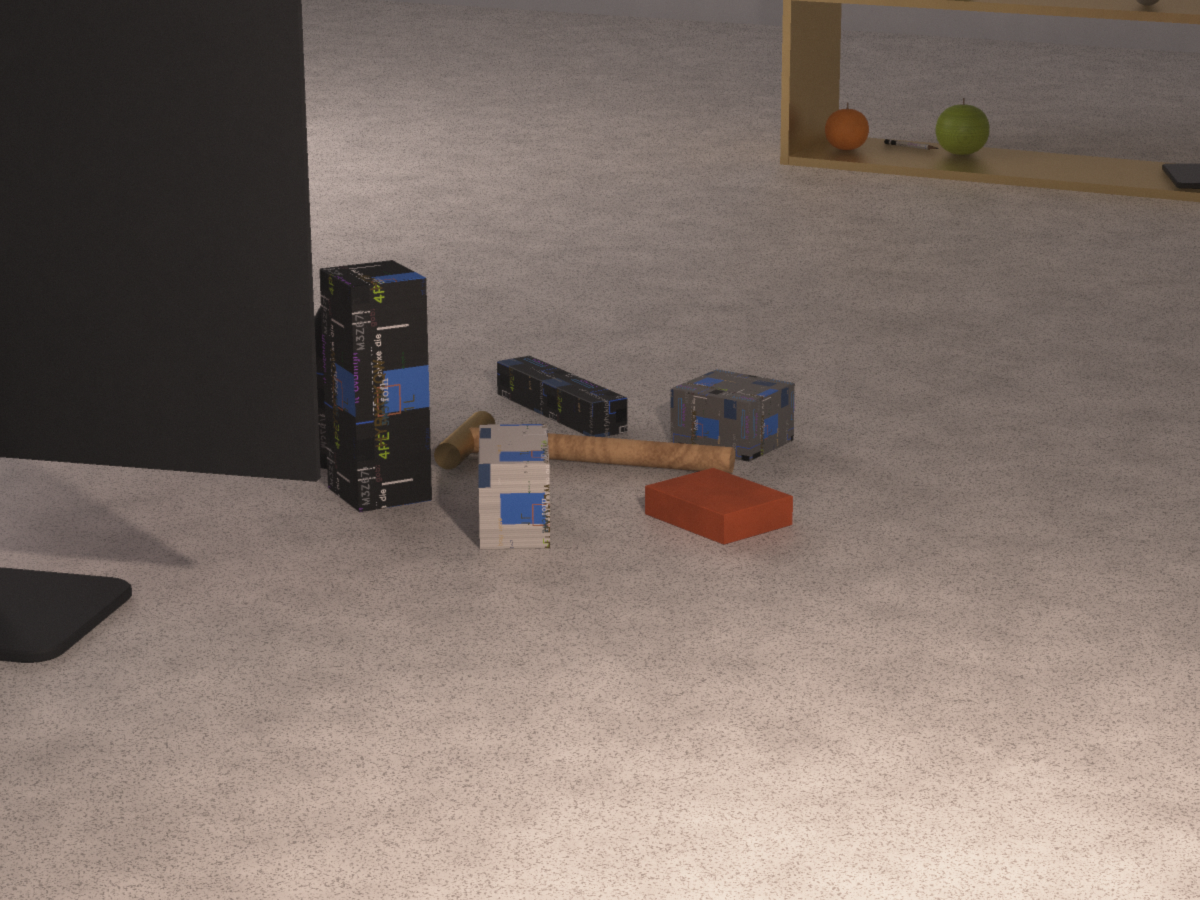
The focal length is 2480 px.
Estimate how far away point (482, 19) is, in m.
5.389
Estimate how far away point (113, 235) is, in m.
1.870
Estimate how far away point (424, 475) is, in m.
2.264
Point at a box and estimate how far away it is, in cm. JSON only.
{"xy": [719, 505], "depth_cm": 217.2}
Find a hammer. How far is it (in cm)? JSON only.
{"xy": [594, 450], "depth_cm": 236.5}
